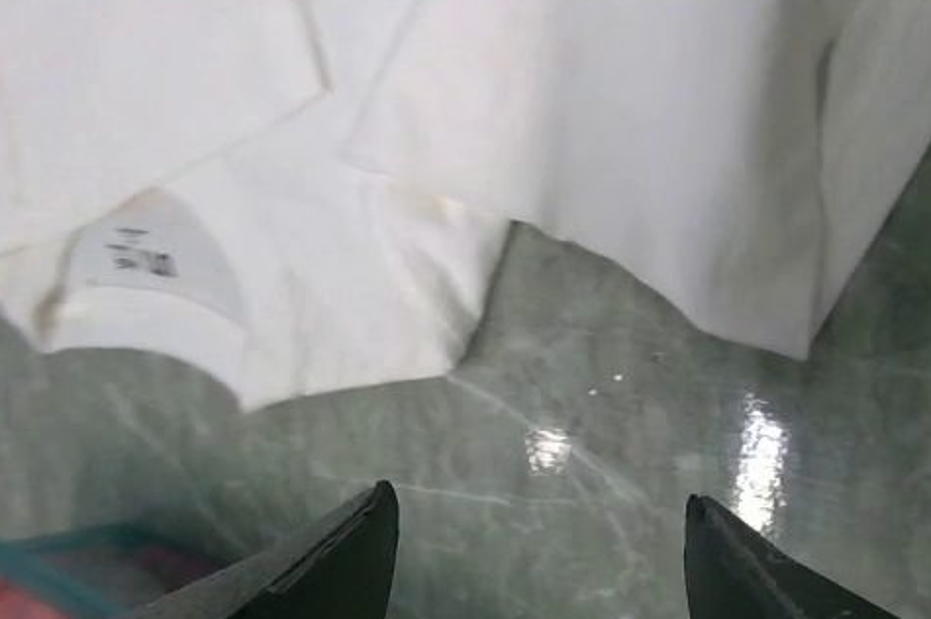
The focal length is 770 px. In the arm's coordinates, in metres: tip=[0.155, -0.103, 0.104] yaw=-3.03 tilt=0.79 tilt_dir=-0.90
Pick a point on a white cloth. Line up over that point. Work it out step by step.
White cloth: pixel (714, 114)
Where the gripper would land: (708, 410)
Offset right in the picture ~ -0.002 m
Offset up in the picture ~ 0.085 m
Picture right, in the arm's axes = (cos(yaw), sin(yaw)) = (cos(-3.03), sin(-3.03)) = (-0.994, -0.111)
Picture up, in the arm's axes = (-sin(yaw), cos(yaw)) = (0.111, -0.994)
Move = offset right * picture right + offset up * picture up = -0.002 * (-0.994, -0.111) + 0.085 * (0.111, -0.994) = (0.011, -0.084) m
Target = tip + move = (0.155, -0.103) + (0.011, -0.084) = (0.166, -0.187) m
Length of the move = sqrt(0.011**2 + (-0.084)**2) = 0.085 m
Lined up to begin with (within 0.02 m)? 0.085 >= 0.02, so no
